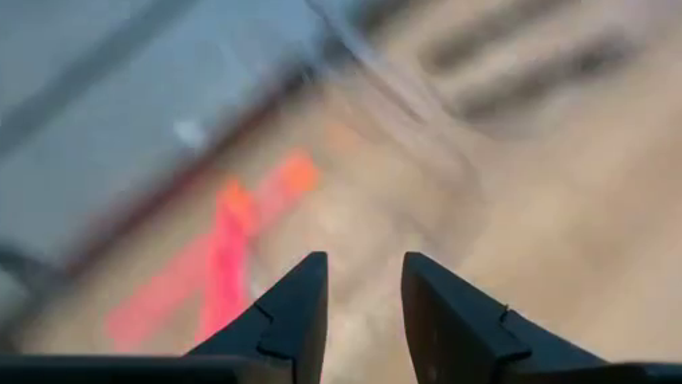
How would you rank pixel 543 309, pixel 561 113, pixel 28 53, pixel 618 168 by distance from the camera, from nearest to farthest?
pixel 543 309 → pixel 618 168 → pixel 561 113 → pixel 28 53

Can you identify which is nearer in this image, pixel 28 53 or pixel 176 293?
pixel 176 293

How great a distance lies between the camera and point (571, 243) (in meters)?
0.275

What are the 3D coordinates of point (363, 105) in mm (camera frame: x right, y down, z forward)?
(17, -66, 336)

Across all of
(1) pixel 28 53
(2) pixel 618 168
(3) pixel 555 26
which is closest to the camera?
(2) pixel 618 168

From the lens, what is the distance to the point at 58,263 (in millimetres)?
312

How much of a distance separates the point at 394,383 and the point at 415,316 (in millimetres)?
189

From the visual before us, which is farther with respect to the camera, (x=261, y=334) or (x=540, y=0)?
(x=540, y=0)

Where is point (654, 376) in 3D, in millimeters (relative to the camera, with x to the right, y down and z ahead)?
(25, 15, 34)

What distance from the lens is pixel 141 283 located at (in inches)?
12.09

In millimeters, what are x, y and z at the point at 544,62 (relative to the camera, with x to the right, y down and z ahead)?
(150, -96, 327)

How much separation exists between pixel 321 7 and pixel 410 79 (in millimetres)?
103

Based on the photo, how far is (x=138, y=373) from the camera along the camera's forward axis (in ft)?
0.111

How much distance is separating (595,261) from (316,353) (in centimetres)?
25.1

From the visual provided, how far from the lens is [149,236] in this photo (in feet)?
1.050

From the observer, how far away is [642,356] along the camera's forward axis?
0.245 metres

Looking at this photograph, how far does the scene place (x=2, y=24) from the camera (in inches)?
63.92

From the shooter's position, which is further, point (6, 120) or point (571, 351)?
point (6, 120)

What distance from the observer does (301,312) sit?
7.1cm

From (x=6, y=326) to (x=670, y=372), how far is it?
14.88 inches

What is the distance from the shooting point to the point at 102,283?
312 mm

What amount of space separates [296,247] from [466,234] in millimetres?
115

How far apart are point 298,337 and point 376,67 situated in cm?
31.0
